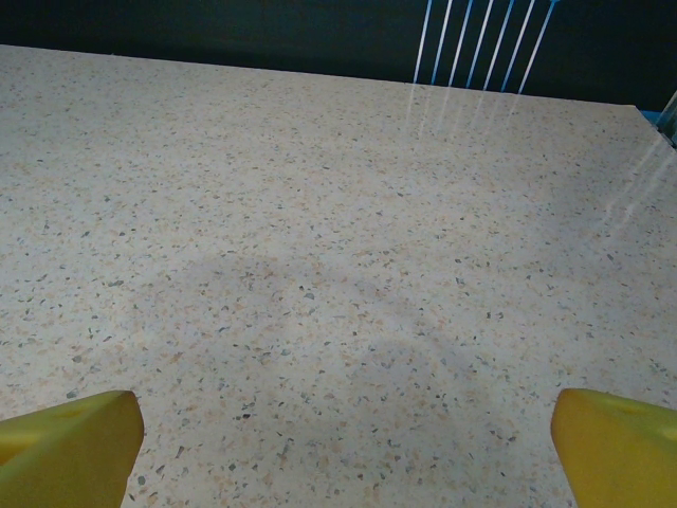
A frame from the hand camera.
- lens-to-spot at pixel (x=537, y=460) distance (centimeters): 16.8
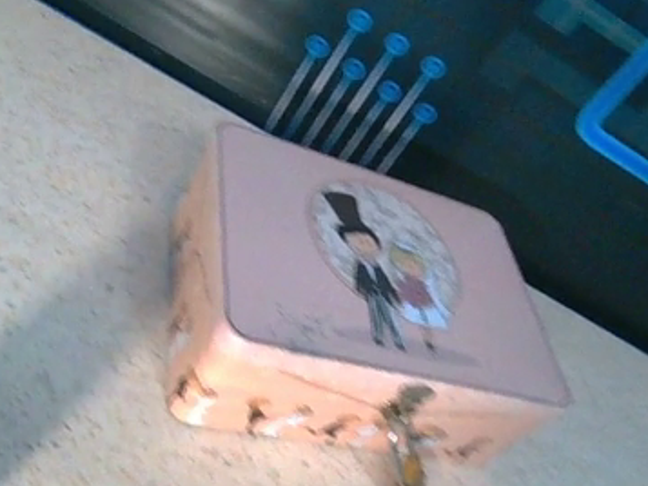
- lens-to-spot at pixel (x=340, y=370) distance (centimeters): 37.7
